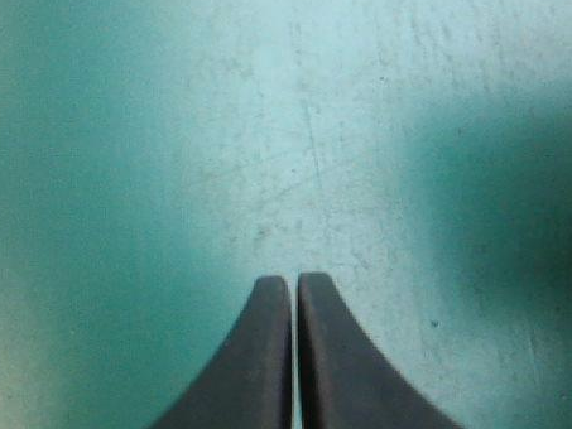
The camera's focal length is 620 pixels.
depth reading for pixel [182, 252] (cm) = 29
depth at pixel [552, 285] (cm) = 32
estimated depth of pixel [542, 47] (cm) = 33
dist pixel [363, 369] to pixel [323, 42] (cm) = 25
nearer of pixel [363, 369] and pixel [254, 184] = pixel [363, 369]
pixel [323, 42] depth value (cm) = 31
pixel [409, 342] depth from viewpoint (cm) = 31
